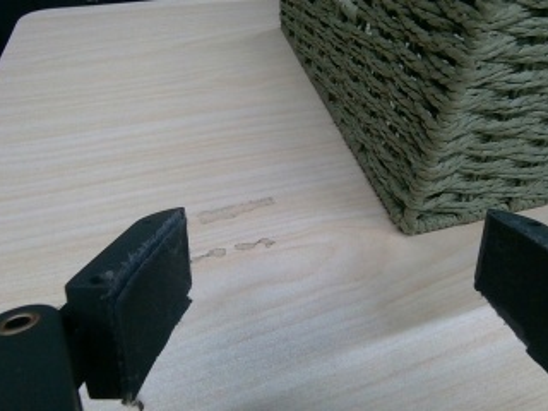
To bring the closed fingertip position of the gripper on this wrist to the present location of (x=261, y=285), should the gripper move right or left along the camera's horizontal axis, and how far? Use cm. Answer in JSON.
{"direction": "left", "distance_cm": 2.4}

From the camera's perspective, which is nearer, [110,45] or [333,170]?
[333,170]

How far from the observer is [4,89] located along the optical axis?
0.962ft

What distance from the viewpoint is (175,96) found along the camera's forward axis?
280 millimetres

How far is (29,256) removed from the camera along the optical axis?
0.19 meters

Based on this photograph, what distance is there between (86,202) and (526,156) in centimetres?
22.8

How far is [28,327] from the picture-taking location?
0.06 metres

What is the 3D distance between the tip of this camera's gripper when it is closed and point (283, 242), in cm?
7.9

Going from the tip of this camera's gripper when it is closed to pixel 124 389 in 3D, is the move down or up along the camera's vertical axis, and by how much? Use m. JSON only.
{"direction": "down", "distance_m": 0.027}

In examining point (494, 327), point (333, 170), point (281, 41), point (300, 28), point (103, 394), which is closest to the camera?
point (103, 394)

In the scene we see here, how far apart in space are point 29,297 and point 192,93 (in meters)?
0.17

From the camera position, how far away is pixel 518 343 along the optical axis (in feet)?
0.49

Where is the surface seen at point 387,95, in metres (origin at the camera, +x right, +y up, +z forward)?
(0.056, 0.054, 0.177)

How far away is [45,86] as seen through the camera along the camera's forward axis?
0.29 m

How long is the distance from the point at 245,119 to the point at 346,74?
0.08m

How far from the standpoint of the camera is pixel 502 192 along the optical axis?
17.8cm

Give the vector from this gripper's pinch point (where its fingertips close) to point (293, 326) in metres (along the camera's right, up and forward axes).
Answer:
(-0.009, -0.045, 0.048)

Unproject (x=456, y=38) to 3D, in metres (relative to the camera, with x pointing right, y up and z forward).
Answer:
(0.065, 0.059, 0.126)

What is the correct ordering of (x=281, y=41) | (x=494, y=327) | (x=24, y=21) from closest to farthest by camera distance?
(x=494, y=327) < (x=281, y=41) < (x=24, y=21)

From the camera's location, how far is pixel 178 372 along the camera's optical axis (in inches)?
5.93

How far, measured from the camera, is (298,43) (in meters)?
0.30

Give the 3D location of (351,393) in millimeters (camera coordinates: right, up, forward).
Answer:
(30, -73, 141)

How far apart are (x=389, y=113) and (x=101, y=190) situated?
6.45 inches

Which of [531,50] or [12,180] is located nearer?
[531,50]

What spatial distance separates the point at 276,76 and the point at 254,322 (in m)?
0.20

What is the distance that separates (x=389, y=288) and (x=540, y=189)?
3.89 inches
